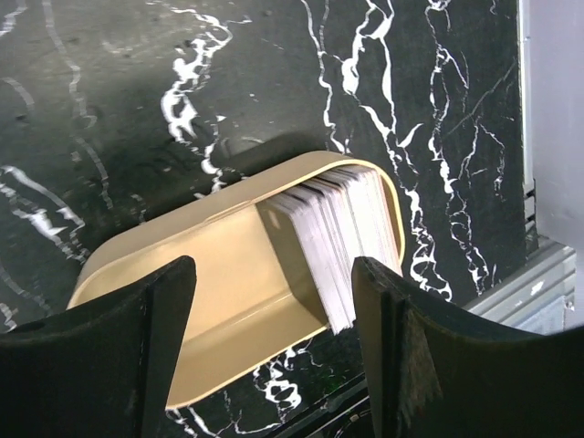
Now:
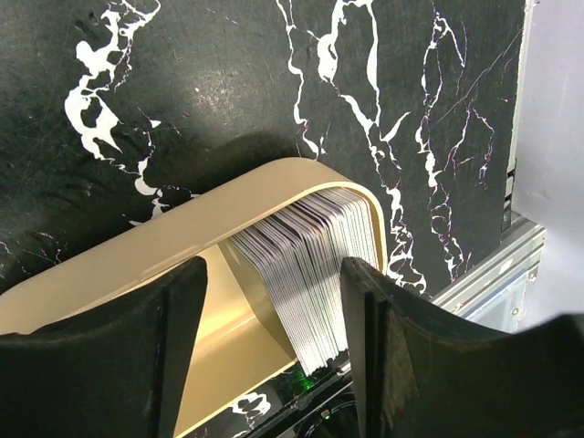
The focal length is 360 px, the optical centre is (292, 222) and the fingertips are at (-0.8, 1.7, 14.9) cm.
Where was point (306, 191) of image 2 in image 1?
[330, 164]
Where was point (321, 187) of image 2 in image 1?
[342, 163]
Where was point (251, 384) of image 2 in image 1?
[285, 342]
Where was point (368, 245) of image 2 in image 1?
[382, 217]
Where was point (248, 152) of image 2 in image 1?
[288, 147]
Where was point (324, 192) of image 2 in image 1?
[344, 167]
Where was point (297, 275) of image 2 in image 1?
[323, 227]
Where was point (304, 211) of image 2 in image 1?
[328, 180]
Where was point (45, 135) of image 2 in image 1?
[147, 121]
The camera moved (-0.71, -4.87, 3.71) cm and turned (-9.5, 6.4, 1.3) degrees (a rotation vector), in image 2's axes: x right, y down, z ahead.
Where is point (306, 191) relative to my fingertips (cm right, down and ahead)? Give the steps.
Same point in image 1: (330, 164)
Lens distortion: small
With the camera's turn undone = (330, 164) rotated by (9.5, -6.4, -1.3) degrees = (288, 100)
Shift in y = 100 − 191 = -91 px
Pixels from centre = 100 − 222 = -122 px
Depth = (focal length × move down − pixels from centre × move ahead) / shift = (360 × (-4.87) − (-122) × 3.71) / (-91) = (-1753.2 − (-452.62)) / (-91) = -1300.58 / (-91) = 14.3 cm
Right of the camera = (x − centre x) × depth / focal length = (306 − 292) × 14.3 / 360 = 0.6 cm
Down from the camera = (y − centre y) × depth / focal length = (191 − 222) × 14.3 / 360 = -1.2 cm
From the fingertips = (right, down, depth) − fingertips = (0.6, -1.2, 14.3) − (-0.8, 1.7, 14.9) = (1.4, -2.9, -0.6) cm
Would closing now pinch that exact spot? no
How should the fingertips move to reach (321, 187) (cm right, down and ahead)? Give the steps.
Same point in image 1: (342, 163)
Lens distortion: small
With the camera's turn undone = (342, 163) rotated by (9.5, -6.4, -1.3) degrees = (301, 99)
Shift in y = 99 − 187 = -88 px
Pixels from centre = 99 − 222 = -123 px
Depth = (focal length × move down − pixels from centre × move ahead) / shift = (360 × (-4.87) − (-123) × 3.71) / (-88) = (-1753.2 − (-456.33)) / (-88) = -1296.87 / (-88) = 14.7 cm
Right of the camera = (x − centre x) × depth / focal length = (321 − 292) × 14.7 / 360 = 1.2 cm
Down from the camera = (y − centre y) × depth / focal length = (187 − 222) × 14.7 / 360 = -1.4 cm
From the fingertips = (right, down, depth) − fingertips = (1.2, -1.4, 14.7) − (-0.8, 1.7, 14.9) = (2.0, -3.1, -0.2) cm
Would closing now pinch that exact spot? no
